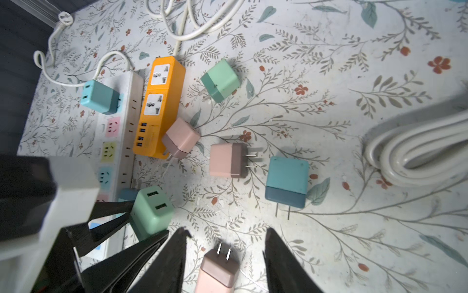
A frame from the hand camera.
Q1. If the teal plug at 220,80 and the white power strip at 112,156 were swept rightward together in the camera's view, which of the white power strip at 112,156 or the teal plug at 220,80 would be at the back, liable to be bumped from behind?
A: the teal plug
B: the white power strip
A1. B

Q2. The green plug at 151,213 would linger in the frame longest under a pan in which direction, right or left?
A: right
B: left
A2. B

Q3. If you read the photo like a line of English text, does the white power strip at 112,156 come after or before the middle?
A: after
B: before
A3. B

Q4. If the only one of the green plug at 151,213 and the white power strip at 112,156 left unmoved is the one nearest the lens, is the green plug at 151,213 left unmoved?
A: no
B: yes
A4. B

